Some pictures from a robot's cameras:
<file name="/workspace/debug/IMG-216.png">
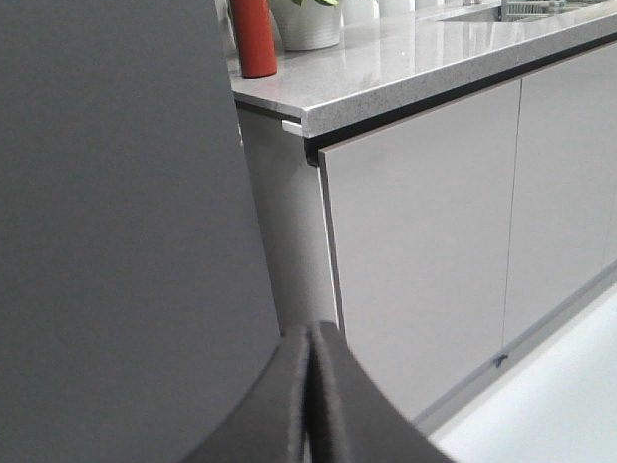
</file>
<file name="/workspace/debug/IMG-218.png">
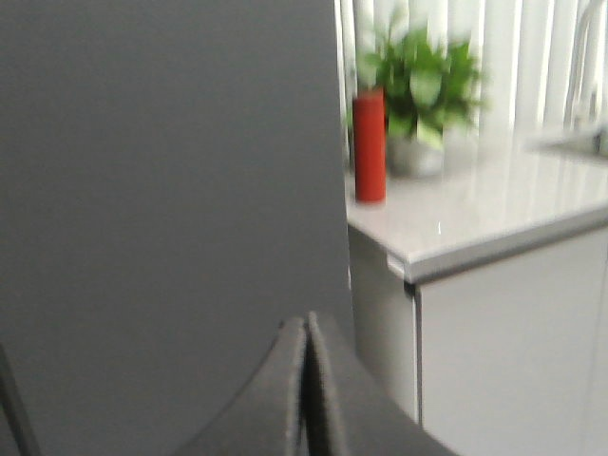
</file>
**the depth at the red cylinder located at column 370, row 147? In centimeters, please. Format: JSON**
{"answer_cm": 101.4}

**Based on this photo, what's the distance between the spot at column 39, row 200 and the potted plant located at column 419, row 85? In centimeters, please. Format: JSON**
{"answer_cm": 84.4}

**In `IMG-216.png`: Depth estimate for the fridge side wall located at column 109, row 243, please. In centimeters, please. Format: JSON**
{"answer_cm": 58.4}

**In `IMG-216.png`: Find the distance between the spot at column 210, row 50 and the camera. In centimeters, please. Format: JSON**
{"answer_cm": 57.2}

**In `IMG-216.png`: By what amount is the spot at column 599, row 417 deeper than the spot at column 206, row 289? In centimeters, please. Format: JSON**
{"answer_cm": 46.4}

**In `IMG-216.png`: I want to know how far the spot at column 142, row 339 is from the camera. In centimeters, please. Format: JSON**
{"answer_cm": 65.1}

